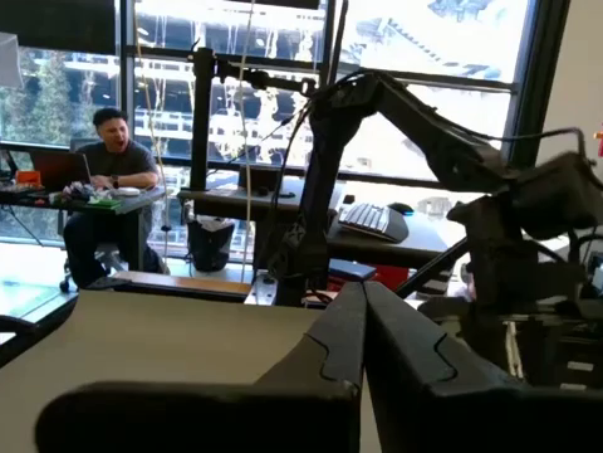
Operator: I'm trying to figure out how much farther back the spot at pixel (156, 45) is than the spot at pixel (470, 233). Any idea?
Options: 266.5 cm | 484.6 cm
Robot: 266.5 cm
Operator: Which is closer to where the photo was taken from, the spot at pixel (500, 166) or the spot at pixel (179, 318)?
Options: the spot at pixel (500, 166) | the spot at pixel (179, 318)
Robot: the spot at pixel (500, 166)
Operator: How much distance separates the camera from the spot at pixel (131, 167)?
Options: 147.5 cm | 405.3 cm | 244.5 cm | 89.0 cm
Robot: 244.5 cm
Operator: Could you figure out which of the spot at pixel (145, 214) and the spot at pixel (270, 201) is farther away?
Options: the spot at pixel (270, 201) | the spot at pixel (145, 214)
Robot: the spot at pixel (145, 214)
